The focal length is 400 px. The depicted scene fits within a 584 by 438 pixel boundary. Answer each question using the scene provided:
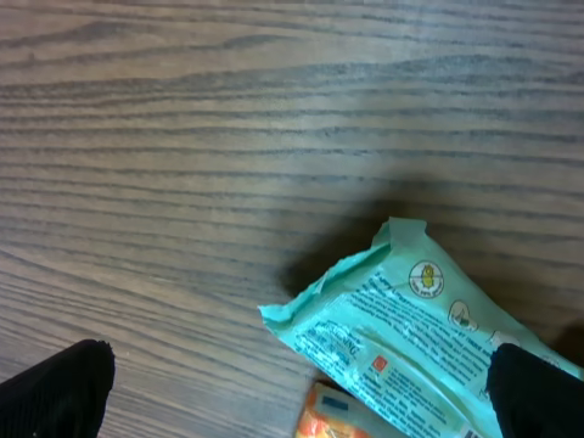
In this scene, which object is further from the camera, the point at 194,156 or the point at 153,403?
the point at 153,403

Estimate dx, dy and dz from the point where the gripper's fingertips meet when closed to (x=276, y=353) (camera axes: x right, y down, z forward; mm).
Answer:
(-10, 31, 99)

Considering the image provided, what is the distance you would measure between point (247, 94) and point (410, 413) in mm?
146

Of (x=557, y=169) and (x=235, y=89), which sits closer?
(x=557, y=169)

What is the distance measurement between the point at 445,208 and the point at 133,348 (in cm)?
17.6

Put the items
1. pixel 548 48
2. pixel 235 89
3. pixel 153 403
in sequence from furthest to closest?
pixel 153 403 → pixel 235 89 → pixel 548 48

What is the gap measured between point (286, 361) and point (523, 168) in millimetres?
136

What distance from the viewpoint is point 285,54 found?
0.531ft

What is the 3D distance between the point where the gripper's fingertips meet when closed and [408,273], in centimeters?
5.8

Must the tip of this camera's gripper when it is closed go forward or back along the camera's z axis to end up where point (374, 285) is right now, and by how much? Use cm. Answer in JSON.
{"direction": "forward", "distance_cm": 4.6}

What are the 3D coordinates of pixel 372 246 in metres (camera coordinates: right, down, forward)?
(0.030, 0.010, 0.146)

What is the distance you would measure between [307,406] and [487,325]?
9.2 cm

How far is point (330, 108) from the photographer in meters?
0.162

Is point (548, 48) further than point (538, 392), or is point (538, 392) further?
point (548, 48)

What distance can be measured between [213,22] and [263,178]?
0.069 metres

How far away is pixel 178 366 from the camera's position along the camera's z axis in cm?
21.0

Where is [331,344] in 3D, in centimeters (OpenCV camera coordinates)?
(1.6, 5.0, 15.7)

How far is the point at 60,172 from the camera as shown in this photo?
0.202 meters

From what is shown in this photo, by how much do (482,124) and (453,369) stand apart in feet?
0.304

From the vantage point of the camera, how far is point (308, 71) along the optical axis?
0.528 feet

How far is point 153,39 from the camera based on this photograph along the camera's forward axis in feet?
0.573

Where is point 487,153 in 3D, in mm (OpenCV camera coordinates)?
(76, -25, 151)

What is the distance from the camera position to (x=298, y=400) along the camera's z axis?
0.646 feet

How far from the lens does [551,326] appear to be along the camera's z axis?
0.159m

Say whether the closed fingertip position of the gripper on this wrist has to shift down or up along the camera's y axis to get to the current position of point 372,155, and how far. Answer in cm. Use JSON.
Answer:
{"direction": "up", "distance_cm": 6.1}

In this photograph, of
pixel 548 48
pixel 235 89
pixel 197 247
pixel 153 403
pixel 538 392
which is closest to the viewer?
pixel 538 392

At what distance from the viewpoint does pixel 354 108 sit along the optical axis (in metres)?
0.160
